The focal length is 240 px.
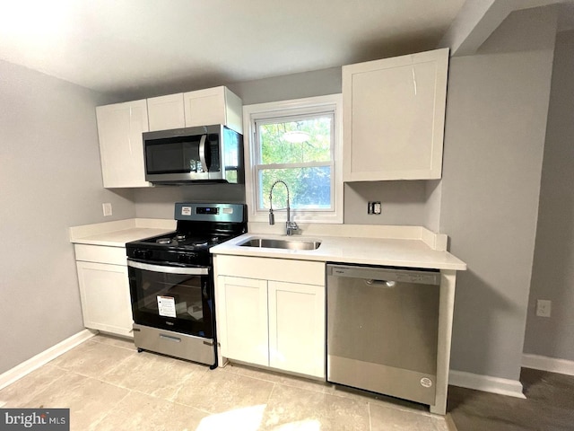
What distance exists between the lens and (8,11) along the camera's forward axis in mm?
1271

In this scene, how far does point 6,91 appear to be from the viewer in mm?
1741

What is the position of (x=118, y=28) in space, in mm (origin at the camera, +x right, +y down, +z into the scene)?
(-1004, -1116, 1446)

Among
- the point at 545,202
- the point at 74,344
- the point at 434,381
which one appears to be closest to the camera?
the point at 434,381

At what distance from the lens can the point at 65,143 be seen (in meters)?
2.11

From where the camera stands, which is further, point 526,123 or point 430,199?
point 430,199

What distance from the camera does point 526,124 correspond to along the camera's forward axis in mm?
1400

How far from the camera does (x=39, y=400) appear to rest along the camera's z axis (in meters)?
1.57

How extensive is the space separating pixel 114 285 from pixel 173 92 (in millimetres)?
1879

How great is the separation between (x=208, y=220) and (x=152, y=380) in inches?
50.5

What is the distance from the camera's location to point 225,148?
75.6 inches

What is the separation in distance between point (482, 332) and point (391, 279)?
2.76ft

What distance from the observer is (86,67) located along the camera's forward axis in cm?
191

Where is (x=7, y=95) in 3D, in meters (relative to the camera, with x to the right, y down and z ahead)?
(-2.01, -0.86, 1.74)

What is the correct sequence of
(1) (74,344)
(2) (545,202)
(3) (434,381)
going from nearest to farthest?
(3) (434,381)
(2) (545,202)
(1) (74,344)

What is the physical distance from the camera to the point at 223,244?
6.01ft

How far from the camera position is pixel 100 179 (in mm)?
2414

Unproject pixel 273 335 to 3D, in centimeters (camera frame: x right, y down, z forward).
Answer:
(-9, 82, 166)

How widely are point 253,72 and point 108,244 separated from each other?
1890mm

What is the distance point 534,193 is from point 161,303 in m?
2.62

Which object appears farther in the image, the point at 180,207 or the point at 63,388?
the point at 180,207

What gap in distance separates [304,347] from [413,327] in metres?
0.69
